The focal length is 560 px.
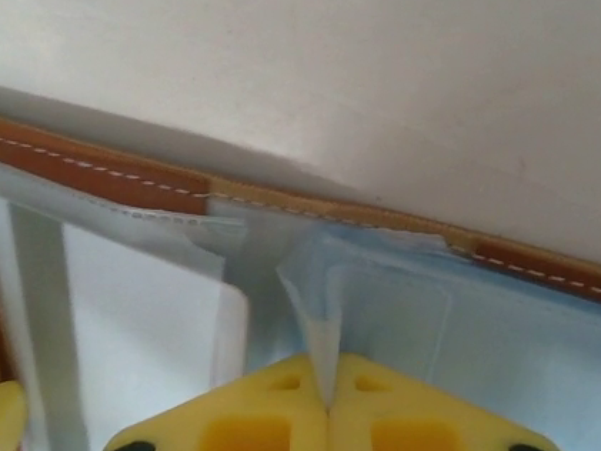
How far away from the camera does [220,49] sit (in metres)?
0.085

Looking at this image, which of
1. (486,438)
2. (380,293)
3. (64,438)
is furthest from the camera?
(64,438)

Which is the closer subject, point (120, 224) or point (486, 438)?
point (486, 438)

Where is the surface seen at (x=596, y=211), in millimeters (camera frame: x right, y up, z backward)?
(43, 2, -80)

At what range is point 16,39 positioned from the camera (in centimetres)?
9.5

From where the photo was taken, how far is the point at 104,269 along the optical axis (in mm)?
100

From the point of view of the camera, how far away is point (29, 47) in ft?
0.310

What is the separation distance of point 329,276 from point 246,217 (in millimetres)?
16

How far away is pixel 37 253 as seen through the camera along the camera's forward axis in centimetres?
10.3

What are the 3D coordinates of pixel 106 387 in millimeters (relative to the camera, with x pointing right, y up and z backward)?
(-38, -31, -113)

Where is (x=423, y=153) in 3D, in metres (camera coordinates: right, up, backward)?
(0.018, 0.011, -0.083)

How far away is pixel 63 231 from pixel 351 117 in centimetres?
5.4

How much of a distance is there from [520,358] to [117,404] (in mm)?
76

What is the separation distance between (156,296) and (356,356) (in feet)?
0.116

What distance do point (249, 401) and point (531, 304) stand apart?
4.2cm

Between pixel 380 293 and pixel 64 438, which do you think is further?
pixel 64 438

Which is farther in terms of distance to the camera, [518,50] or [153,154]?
[153,154]

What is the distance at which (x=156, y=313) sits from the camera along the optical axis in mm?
100

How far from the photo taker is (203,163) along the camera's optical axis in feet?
0.311

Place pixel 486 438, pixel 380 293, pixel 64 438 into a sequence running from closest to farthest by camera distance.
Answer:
1. pixel 486 438
2. pixel 380 293
3. pixel 64 438

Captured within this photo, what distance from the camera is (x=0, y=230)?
10.4 centimetres

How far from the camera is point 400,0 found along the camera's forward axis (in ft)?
0.246

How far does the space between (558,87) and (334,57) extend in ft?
0.104
